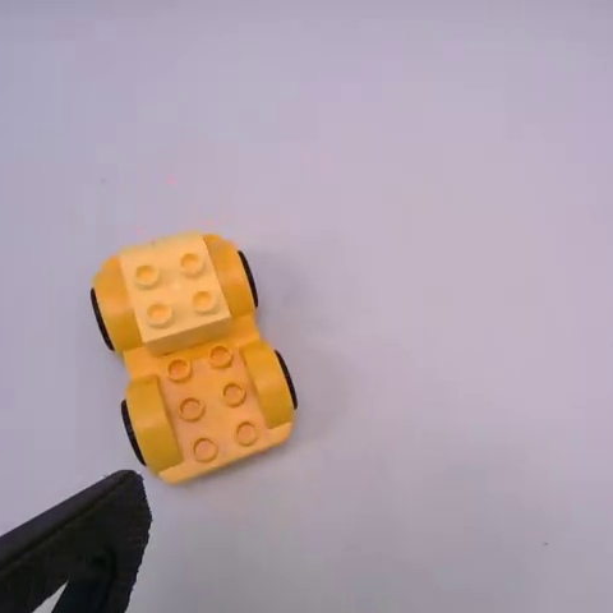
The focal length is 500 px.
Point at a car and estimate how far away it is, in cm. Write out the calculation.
Pixel: (215, 410)
Edges: (150, 242), (229, 463)
Size in pixels = sqrt((229 - 150)^2 + (463 - 242)^2) = 235 px
True size ≈ 8.8 cm
Depth = focal length * true size / size in pixels = 500 * 8.8 / 235 = 18.7 cm
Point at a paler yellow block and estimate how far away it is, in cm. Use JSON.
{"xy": [175, 293], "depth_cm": 18.3}
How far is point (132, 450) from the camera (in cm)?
19.6
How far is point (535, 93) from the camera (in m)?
0.33
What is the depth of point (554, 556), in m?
0.22
